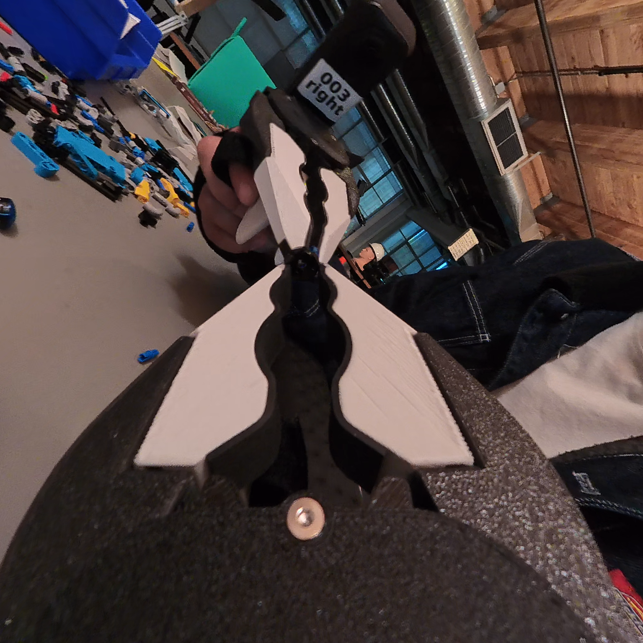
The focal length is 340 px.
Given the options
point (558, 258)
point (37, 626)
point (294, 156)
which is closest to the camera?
point (37, 626)

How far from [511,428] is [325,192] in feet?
0.550

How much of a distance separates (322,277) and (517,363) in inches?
11.88

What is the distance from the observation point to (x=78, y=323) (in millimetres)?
178

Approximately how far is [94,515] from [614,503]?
0.941 feet

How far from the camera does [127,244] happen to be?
0.261 metres

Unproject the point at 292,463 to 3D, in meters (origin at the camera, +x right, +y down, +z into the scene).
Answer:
(-0.022, 0.100, 0.247)

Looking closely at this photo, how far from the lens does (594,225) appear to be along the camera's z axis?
4.004 meters

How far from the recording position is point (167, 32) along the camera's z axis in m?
1.284

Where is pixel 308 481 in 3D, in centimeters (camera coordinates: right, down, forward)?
(-1.0, 10.9, 24.1)

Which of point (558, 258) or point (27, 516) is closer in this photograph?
point (27, 516)

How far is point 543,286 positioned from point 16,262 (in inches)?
17.59

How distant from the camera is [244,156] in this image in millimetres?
185

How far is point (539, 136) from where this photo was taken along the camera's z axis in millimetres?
3805

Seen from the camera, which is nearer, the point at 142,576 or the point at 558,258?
the point at 142,576

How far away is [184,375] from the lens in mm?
81

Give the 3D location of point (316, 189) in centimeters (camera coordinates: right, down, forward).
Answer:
(-0.4, -8.4, 20.5)

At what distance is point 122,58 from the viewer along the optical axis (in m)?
0.396

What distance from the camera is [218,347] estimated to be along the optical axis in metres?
0.090

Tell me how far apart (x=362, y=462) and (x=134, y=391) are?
53 millimetres

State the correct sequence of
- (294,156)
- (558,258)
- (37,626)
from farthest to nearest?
(558,258) > (294,156) > (37,626)

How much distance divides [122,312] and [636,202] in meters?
4.729
